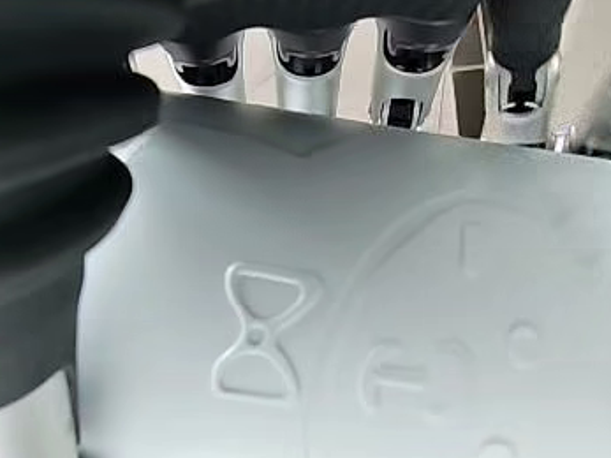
[request] 4.3 cm — is the point at (493,411) closer than that to the camera? Write 1 for yes and 0 for no.
[reply] 0
[request] What's the distance from my viewpoint to the point at (381,198) (cm)? Roughly is fine.
[reply] 10 cm
[request] Is the point at (90,414) nearer than 3.5 cm to the camera or not? Write 1 for yes and 0 for no.
[reply] 0
[request] How far do you reckon the point at (451,393) is from the point at (337,131) (cm)? Roughly is fine.
[reply] 5 cm
[request] please estimate depth for the point at (164,110)
I need it in cm. Roughly is fine.
[reply] 10 cm
[request] For my depth test, please say which of the point at (451,393) and the point at (391,67) is the farther object.
[reply] The point at (391,67)
[request] What is the distance between the camera and the point at (337,131) (cm)? Roughly is fine.
[reply] 10 cm
